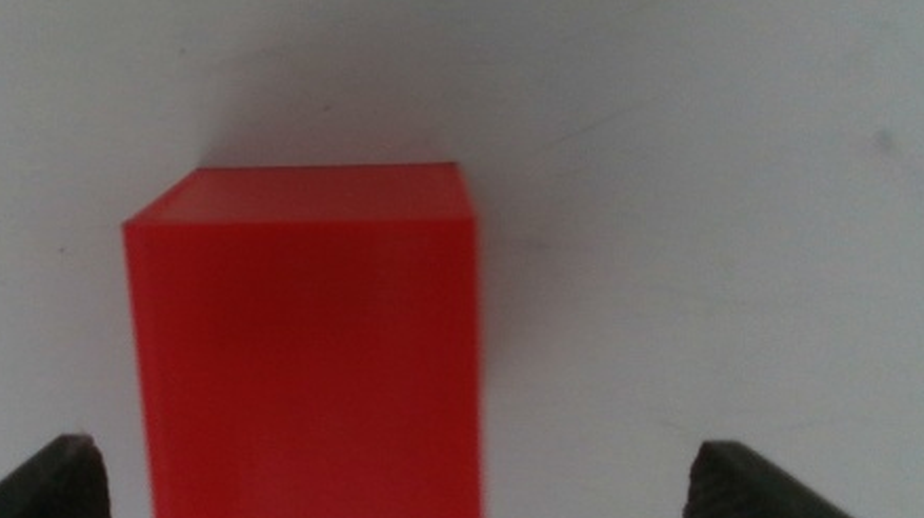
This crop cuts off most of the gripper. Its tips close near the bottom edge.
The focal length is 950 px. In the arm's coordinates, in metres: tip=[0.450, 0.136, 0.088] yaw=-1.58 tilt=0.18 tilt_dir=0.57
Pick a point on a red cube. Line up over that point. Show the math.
Red cube: at (308, 354)
Going straight down, the gripper lands at: (404, 431)
Offset right in the image ≈ -0.014 m
Offset up in the image ≈ 0.012 m
Image right, in the arm's axes = (cos(yaw), sin(yaw)) = (cos(-1.58), sin(-1.58)) = (-0.009, -1.000)
Image up, in the arm's axes = (-sin(yaw), cos(yaw)) = (1.000, -0.009)
Move = offset right · image right + offset up · image up = -0.014 · (-0.009, -1.000) + 0.012 · (1.000, -0.009) = (0.012, 0.014) m
Goal = tip + move = (0.450, 0.136) + (0.012, 0.014) = (0.462, 0.150) m
Length of the move = √(0.012² + 0.014²) = 0.018 m
Lined up before moving (within 0.02 m)? 0.018 < 0.02, so yes
